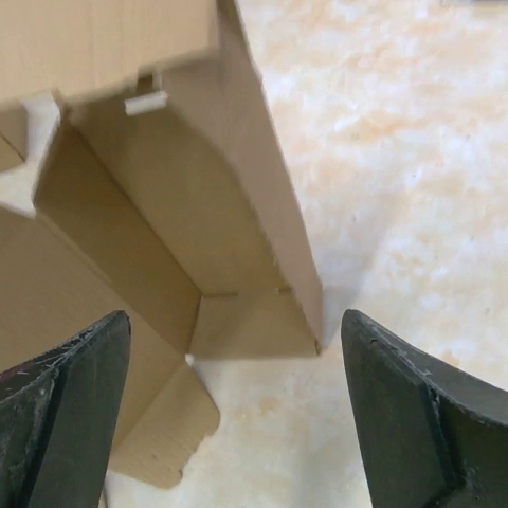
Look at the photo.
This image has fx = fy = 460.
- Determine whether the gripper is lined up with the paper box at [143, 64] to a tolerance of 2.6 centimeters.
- no
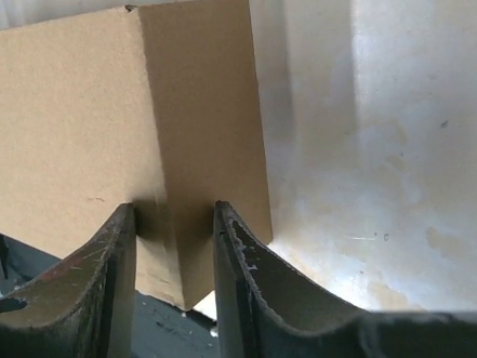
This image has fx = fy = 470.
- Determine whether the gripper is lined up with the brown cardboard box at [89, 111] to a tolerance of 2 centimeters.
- no
